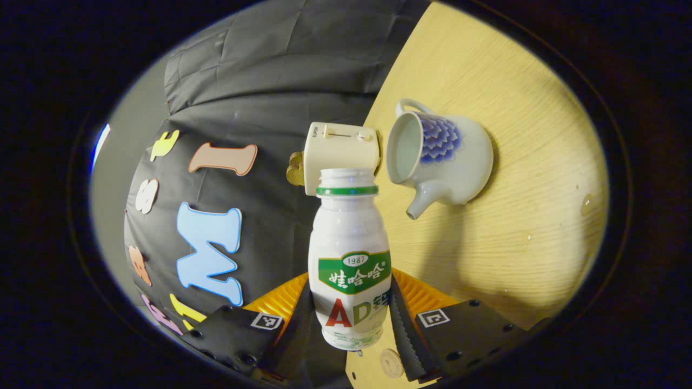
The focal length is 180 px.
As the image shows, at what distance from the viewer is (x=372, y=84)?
0.492 metres

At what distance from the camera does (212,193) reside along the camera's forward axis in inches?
17.15

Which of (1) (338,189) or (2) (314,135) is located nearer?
(1) (338,189)

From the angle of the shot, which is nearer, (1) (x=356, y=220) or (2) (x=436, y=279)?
(1) (x=356, y=220)

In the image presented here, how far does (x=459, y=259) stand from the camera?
115 mm

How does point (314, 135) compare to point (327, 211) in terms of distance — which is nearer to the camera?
point (327, 211)

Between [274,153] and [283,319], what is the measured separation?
1.764 ft

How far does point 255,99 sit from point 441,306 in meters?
0.695

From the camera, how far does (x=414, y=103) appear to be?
0.138 meters

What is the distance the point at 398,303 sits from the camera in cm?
8.0

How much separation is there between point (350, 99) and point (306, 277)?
0.602m

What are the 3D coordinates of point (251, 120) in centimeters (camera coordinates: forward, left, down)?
(47.0, 31.9, -29.2)

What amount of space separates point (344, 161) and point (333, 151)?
2.8 centimetres

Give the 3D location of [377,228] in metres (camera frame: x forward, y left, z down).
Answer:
(0.092, -0.017, 0.020)

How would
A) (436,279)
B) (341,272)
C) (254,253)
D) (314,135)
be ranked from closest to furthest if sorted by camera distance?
1. (341,272)
2. (436,279)
3. (314,135)
4. (254,253)

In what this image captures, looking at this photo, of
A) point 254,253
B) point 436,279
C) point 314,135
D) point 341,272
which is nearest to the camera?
point 341,272

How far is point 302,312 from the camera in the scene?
7.5 centimetres

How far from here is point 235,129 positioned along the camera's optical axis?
0.468m

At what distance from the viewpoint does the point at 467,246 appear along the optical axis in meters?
0.110

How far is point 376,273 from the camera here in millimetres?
87

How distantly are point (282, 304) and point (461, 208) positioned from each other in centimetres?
15.7

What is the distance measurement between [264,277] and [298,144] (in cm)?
47.9

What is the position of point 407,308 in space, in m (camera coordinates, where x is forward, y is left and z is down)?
(0.072, -0.034, 0.070)
